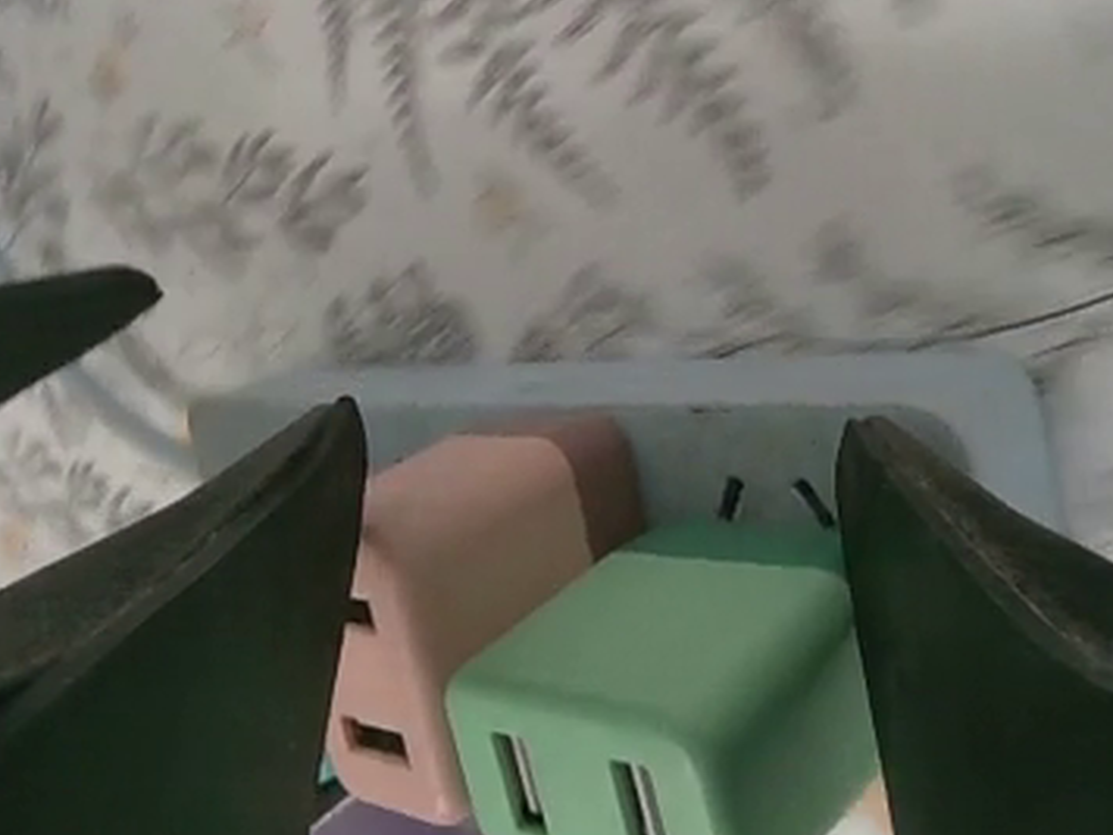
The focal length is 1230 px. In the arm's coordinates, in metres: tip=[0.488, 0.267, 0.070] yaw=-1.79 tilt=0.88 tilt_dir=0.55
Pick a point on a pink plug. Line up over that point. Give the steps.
Pink plug: pixel (445, 605)
Going straight down, the gripper lands at: (819, 338)
Offset right in the image ≈ -0.010 m
Offset up in the image ≈ -0.020 m
Image right, in the arm's axes = (cos(yaw), sin(yaw)) = (cos(-1.79), sin(-1.79)) = (-0.217, -0.976)
Image up, in the arm's axes = (-sin(yaw), cos(yaw)) = (0.976, -0.217)
Move = offset right × image right + offset up × image up = -0.010 × (-0.217, -0.976) + (-0.020) × (0.976, -0.217) = (-0.017, 0.014) m
Goal = tip + move = (0.488, 0.267) + (-0.017, 0.014) = (0.471, 0.281) m
Distance to move = √((-0.017)² + 0.014²) = 0.022 m
Already lined up (within 0.02 m)? 0.022 ≥ 0.02, so no
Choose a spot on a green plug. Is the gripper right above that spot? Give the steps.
Green plug: pixel (654, 727)
Going straight down, the gripper lands at: (819, 338)
Offset right in the image ≈ 0.025 m (measured parallel to the ground, though from here the point appears left of the landing spot)
Offset up in the image ≈ -0.018 m
Image right, in the arm's axes = (cos(yaw), sin(yaw)) = (cos(-1.79), sin(-1.79)) = (-0.217, -0.976)
Image up, in the arm's axes = (-sin(yaw), cos(yaw)) = (0.976, -0.217)
Move = offset right × image right + offset up × image up = 0.025 × (-0.217, -0.976) + (-0.018) × (0.976, -0.217) = (-0.023, -0.020) m
Goal = tip + move = (0.488, 0.267) + (-0.023, -0.020) = (0.465, 0.247) m
Distance to move = √((-0.023)² + (-0.020)²) = 0.030 m
Lined up (within 0.02 m)? 0.030 ≥ 0.02, so no
